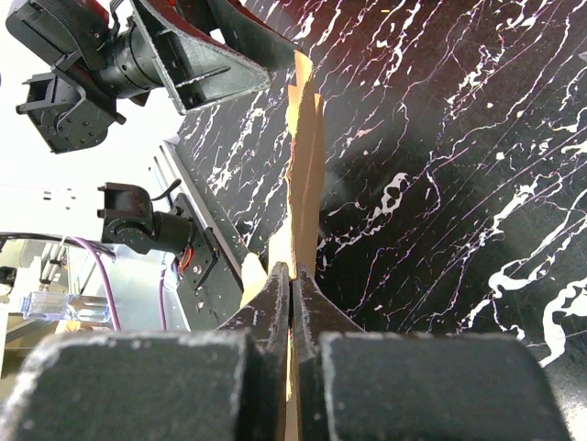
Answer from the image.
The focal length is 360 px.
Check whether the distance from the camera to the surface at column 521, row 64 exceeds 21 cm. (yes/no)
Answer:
Yes
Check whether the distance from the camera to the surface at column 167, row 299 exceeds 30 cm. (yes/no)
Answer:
Yes
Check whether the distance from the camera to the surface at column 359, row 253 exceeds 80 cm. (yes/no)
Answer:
No
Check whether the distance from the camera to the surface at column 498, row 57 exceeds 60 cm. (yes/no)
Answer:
No
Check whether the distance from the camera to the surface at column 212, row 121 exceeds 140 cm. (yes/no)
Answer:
No
